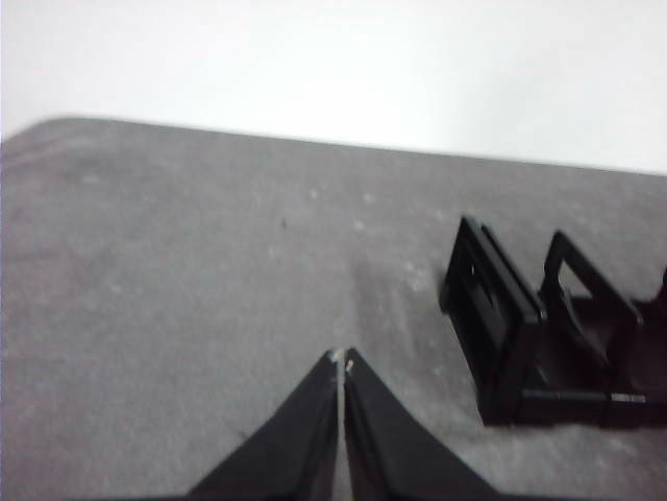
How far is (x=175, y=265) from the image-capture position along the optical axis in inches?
15.46

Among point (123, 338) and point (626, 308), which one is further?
point (123, 338)

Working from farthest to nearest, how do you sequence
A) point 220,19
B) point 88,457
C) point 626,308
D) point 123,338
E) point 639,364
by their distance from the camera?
point 220,19 → point 639,364 → point 123,338 → point 626,308 → point 88,457

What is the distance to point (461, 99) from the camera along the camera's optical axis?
2.336ft

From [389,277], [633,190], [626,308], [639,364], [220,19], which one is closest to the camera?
[626,308]

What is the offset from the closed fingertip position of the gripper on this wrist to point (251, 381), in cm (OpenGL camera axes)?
(-5.6, -5.1, -16.9)

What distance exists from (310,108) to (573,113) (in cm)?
40.3

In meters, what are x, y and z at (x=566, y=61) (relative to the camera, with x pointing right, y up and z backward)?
(0.326, 0.275, -0.689)

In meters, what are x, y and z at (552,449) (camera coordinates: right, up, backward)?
(0.121, -0.114, -0.273)

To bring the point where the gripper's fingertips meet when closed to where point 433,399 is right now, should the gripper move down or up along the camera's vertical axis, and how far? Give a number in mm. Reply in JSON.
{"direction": "down", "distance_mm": 63}

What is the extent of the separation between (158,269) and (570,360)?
1.047 feet

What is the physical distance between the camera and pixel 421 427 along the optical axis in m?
0.084

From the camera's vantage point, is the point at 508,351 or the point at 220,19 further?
the point at 220,19

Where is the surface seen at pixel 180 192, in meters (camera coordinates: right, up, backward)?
(-0.175, 0.064, -0.517)

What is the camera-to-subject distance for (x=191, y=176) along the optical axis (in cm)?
55.8

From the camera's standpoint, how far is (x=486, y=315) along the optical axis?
0.307 metres

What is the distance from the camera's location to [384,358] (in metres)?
0.323

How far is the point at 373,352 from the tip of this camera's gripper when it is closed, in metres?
0.209

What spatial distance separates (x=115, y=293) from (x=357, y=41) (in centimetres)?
49.1

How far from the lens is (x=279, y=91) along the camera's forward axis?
0.697 m

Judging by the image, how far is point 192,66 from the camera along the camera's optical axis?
0.675 metres

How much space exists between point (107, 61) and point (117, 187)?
26.9cm

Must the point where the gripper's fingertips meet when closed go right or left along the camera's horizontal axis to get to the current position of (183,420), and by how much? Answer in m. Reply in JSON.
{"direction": "left", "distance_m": 0.088}

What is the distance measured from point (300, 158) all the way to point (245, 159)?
0.076m

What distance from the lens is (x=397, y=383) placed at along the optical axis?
304 millimetres

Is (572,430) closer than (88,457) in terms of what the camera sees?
No

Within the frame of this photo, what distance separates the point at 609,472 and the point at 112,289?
0.346 m
